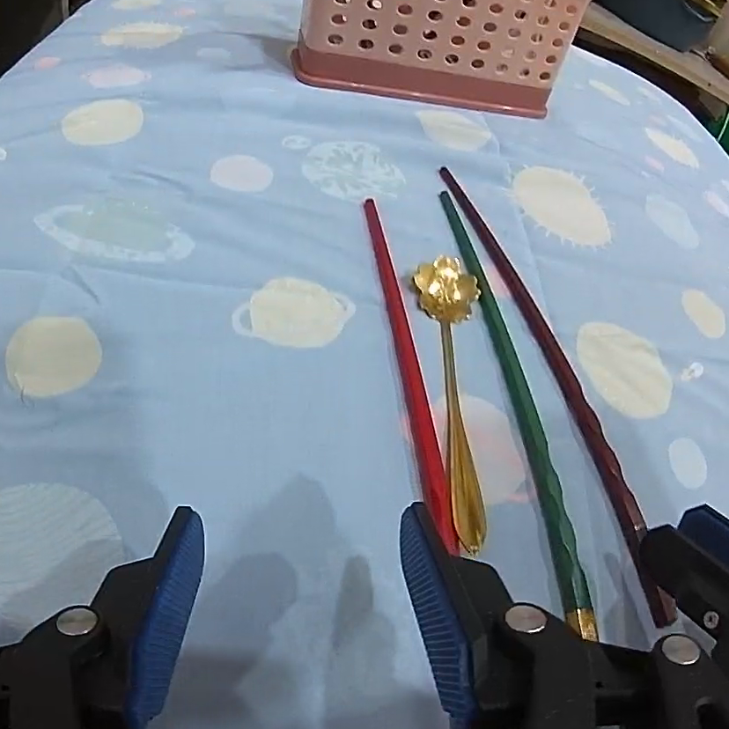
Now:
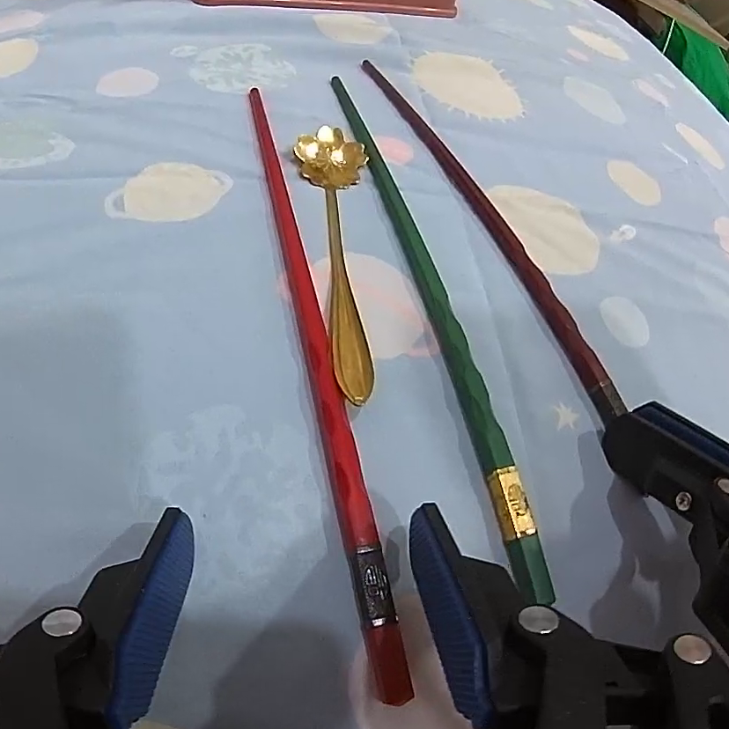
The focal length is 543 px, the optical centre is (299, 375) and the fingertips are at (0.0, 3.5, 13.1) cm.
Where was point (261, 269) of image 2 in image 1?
[384, 408]
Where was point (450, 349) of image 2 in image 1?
[544, 492]
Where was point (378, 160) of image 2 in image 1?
[487, 293]
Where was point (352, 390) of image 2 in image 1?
[467, 536]
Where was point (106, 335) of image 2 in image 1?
[241, 465]
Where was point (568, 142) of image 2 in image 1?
[649, 270]
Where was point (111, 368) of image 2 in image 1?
[247, 499]
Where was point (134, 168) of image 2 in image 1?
[257, 280]
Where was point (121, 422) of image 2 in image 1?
[257, 553]
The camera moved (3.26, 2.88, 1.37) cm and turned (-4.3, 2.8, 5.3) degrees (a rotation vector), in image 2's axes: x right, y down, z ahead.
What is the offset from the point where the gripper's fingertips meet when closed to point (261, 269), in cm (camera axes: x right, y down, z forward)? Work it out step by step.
Match in image 1: (384, 408)
Lens distortion: small
Without the rotation = (384, 408) rotated by (4.3, -2.8, -5.3) degrees = (358, 360)
Disparity in x = 358 − 261 = 97 px
Pixels from centre = 358 − 299 = 59 px
Depth = (focal length × move right − pixels from centre × move ahead) / disparity = (543 × 3.26 − 59 × 1.37) / 97 = (1770.18 − 80.83) / 97 = 1689.35 / 97 = 17.4 cm
Right of the camera = (x − centre x) × depth / focal length = (261 − 299) × 17.4 / 543 = -1.2 cm
Down from the camera = (y − centre y) × depth / focal length = (269 − 375) × 17.4 / 543 = -3.4 cm
From the fingertips = (right, down, depth) − fingertips = (-1.2, -3.4, 17.4) − (0.0, 3.5, 13.1) = (-1.2, -6.9, 4.3) cm
Between the fingers? no
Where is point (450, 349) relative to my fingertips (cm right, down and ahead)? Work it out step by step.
Match in image 1: (544, 492)
Lens distortion: too large to triangulate
Depth by eye ≈ 16.0 cm
Right of the camera ≈ 4.6 cm
Down from the camera ≈ -0.8 cm
From the fingertips = (right, down, depth) − fingertips = (4.6, -0.8, 16.0) − (0.0, 3.5, 13.1) = (4.6, -4.3, 2.9) cm
Between the fingers? no
